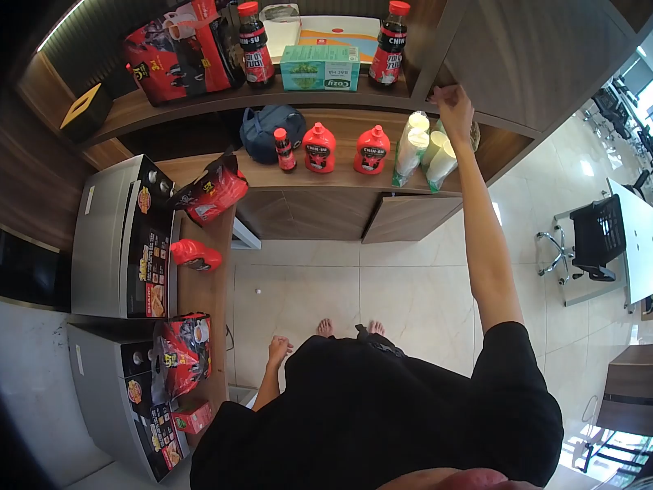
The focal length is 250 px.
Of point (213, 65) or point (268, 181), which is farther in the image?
point (268, 181)

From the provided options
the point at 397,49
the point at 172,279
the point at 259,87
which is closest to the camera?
the point at 397,49

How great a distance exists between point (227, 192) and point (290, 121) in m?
0.339

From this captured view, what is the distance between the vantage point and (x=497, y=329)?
0.248 m

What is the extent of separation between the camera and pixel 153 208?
638 mm

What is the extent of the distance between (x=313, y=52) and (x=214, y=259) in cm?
63.9

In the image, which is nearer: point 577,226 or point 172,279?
point 172,279

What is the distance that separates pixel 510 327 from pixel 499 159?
66.4 centimetres

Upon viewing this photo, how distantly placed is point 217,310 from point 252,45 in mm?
739

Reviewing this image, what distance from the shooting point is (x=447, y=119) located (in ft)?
1.219

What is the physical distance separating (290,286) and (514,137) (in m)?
1.412

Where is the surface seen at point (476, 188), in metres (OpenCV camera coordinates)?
(0.236, -0.091, 0.340)

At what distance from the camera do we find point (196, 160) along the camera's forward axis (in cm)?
82.1

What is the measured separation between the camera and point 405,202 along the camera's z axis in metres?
0.930

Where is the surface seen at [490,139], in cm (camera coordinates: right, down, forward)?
(57.2, -37.9, 69.2)

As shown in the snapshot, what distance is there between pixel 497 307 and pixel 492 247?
3.54 inches

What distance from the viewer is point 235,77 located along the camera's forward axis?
0.416 m

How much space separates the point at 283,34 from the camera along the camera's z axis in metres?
0.449

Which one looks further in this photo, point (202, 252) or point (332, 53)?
point (202, 252)

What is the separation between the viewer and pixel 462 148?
0.359 meters

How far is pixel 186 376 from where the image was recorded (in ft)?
1.817

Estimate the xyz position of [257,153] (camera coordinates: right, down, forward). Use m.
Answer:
(-0.250, -0.323, 0.828)

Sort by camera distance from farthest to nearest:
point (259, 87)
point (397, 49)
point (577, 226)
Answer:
point (577, 226)
point (259, 87)
point (397, 49)
